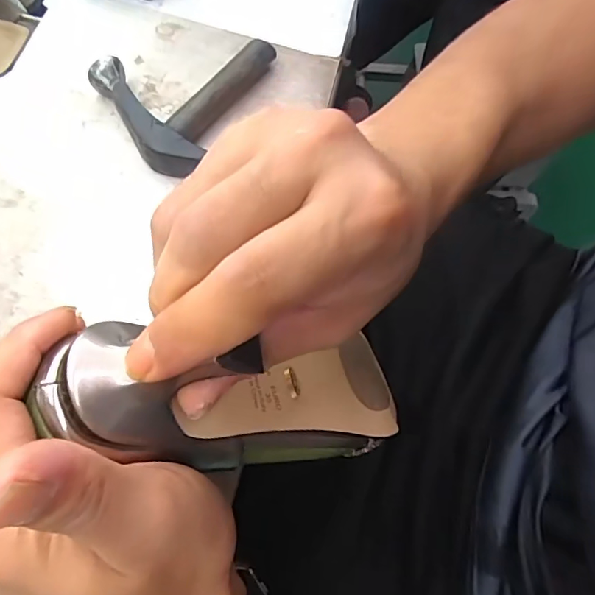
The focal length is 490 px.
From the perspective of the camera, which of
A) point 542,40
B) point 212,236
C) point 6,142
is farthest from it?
point 6,142

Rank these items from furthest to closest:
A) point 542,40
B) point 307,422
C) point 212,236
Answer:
point 542,40 → point 307,422 → point 212,236

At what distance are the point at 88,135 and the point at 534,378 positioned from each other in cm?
36.4

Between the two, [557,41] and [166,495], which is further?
[557,41]

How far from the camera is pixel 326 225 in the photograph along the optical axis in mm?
137

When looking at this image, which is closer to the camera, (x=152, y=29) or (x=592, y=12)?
(x=592, y=12)

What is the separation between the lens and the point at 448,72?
250 mm

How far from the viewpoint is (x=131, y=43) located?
1.232ft

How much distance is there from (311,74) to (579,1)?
174 millimetres

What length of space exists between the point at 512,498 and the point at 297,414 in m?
0.207

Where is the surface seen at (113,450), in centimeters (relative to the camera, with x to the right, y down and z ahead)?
(-6.5, 5.2, 16.4)

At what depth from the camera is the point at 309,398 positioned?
8.87 inches

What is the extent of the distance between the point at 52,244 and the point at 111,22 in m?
0.210

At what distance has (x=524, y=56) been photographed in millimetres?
258

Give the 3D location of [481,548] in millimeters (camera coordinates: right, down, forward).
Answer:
(116, 164, 353)

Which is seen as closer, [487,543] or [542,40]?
[542,40]

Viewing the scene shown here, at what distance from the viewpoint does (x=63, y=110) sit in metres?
0.346

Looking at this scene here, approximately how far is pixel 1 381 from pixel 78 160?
237mm

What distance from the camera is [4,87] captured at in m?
0.409

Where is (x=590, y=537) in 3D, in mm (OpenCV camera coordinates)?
(160, 134, 312)

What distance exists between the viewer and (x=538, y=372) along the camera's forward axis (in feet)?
1.224

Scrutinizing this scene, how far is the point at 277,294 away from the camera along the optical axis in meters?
0.132

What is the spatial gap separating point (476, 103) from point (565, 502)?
25.5 cm
